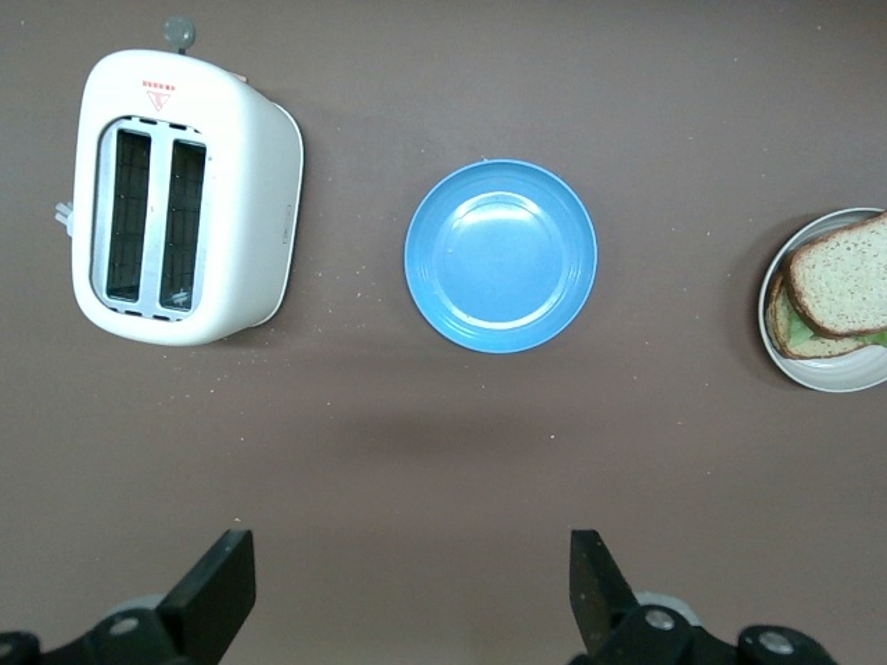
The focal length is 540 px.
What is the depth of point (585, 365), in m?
0.60
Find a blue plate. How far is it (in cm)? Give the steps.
Pixel: (501, 255)
Edge pixels: (501, 160), (501, 352)
Apparent size = 352 - 160 = 192 px
True size ≈ 19.7 cm
Depth = focal length × true size / apparent size = 540 × 19.7 / 192 = 55.4 cm
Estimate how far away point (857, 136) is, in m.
0.56
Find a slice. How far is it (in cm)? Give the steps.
Pixel: (836, 276)
Edge pixels: (835, 232), (835, 337)
Apparent size = 337 - 232 = 105 px
True size ≈ 10.4 cm
Depth = focal length × true size / apparent size = 540 × 10.4 / 105 = 53.5 cm
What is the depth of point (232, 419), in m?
0.61
